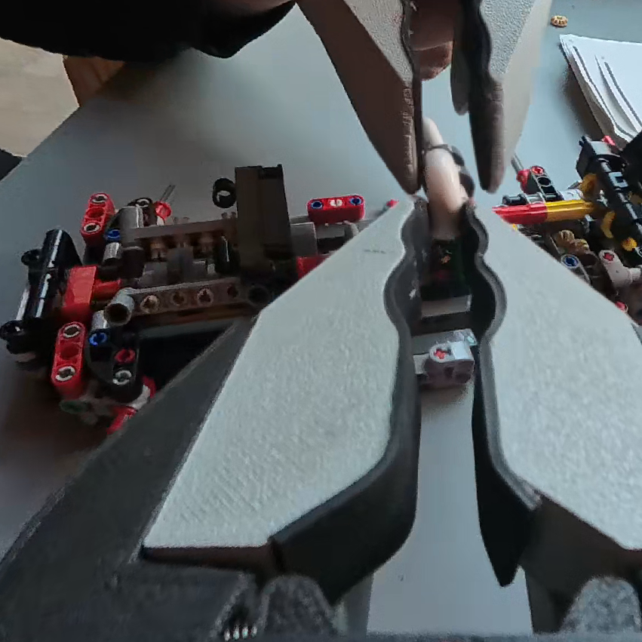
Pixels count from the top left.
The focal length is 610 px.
1. Which one is deeper in the image, the spot at [473, 542] or the spot at [530, 493]? Tell me briefly.
I'd go with the spot at [473, 542].
2. distance from camera to the spot at [225, 371]? Tell me briefly.
It's roughly 9.2 cm from the lens.
3. Camera-wise, the spot at [23, 309] or the spot at [480, 136], which is closer? Tell me briefly.
The nearer one is the spot at [480, 136].
4. Checking: how far is the spot at [602, 482] from my camera right now? Tell me briefly.
About 6.8 cm from the camera.
5. Is the spot at [471, 548] at less than 40 cm from the camera? (yes/no)
yes
6. What's the length of the vector from the spot at [23, 309] to the spot at [225, 371]? Tell me briefly.
I'd say 13.5 cm.
